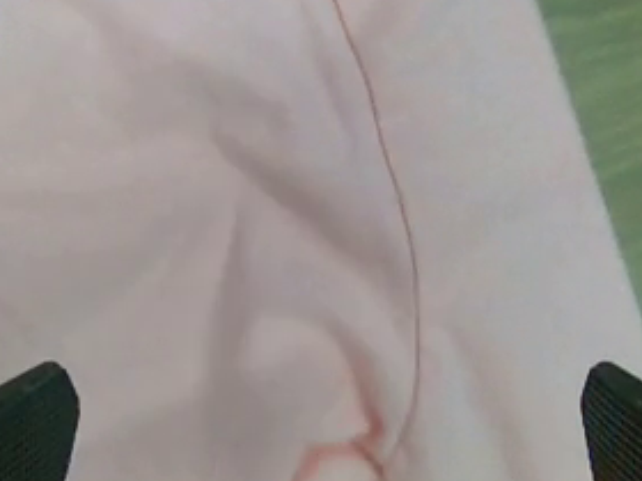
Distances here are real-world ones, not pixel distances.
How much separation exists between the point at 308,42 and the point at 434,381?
10.6 cm

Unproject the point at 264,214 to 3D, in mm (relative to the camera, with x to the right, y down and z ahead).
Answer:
(-15, -7, 255)

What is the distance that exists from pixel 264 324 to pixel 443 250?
58mm

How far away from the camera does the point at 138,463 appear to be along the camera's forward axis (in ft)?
0.82

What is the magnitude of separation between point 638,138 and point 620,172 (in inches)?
0.50

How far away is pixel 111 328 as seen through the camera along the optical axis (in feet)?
0.81

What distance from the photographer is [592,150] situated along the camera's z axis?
0.916 feet

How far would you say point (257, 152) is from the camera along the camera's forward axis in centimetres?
25.4

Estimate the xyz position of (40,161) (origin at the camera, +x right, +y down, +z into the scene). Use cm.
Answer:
(-7.4, -2.1, 24.0)

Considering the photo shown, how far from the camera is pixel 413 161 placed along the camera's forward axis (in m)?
0.27

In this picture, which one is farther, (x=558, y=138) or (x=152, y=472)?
(x=558, y=138)

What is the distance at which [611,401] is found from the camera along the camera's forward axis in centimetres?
13.3

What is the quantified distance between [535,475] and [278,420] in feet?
0.28

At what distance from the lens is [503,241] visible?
0.27 meters

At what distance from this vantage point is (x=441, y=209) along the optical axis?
268mm

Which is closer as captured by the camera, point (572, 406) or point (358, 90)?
point (358, 90)

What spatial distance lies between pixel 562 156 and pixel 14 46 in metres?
0.16

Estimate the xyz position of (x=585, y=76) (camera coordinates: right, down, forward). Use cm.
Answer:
(8.3, -5.1, 27.8)

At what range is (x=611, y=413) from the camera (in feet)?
0.43

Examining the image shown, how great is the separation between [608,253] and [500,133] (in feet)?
0.17
